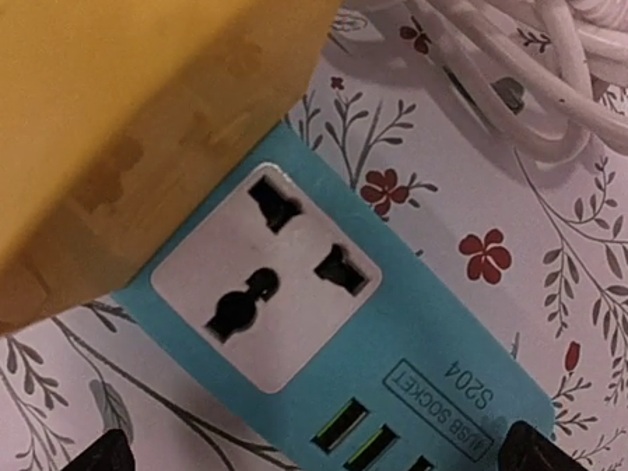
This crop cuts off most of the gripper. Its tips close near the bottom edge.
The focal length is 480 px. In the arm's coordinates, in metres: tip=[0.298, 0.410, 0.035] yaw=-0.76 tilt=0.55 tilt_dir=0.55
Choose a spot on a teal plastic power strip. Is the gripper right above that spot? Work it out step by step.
Teal plastic power strip: pixel (397, 417)
Spot straight below the gripper: (316, 458)
Offset right in the picture ≈ 0.016 m
Offset up in the picture ≈ 0.010 m
Picture right, in the arm's axes = (cos(yaw), sin(yaw)) = (cos(-0.76), sin(-0.76)) = (0.725, -0.689)
Picture up, in the arm's axes = (-sin(yaw), cos(yaw)) = (0.689, 0.725)
Move = offset right × picture right + offset up × picture up = 0.016 × (0.725, -0.689) + 0.010 × (0.689, 0.725) = (0.018, -0.004) m
Target = tip + move = (0.298, 0.410) + (0.018, -0.004) = (0.316, 0.406) m
Length of the move = √(0.018² + (-0.004)²) = 0.018 m
Lined up (within 0.02 m)? 0.018 < 0.02, so yes
